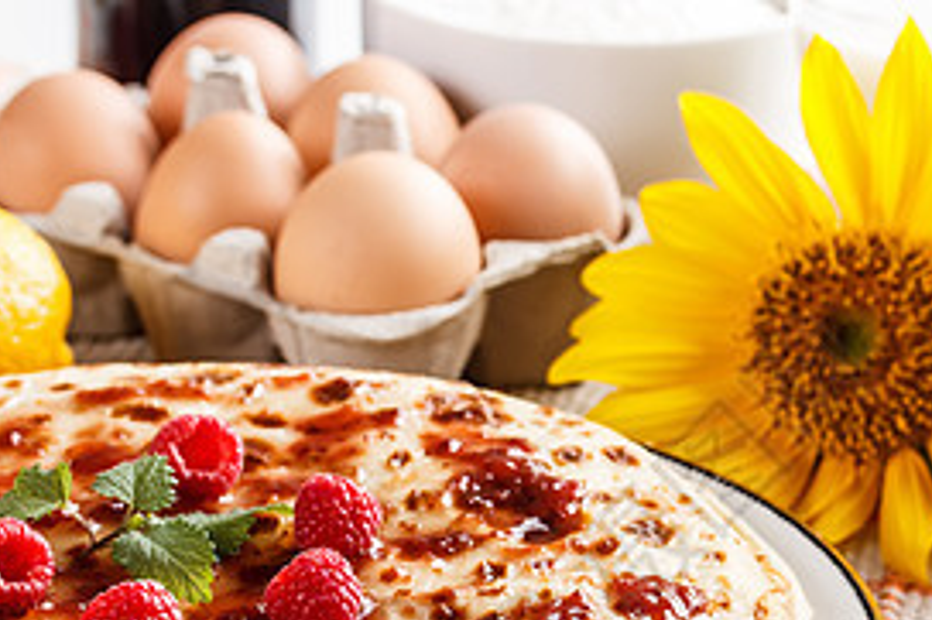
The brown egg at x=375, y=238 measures 44 millimetres across.
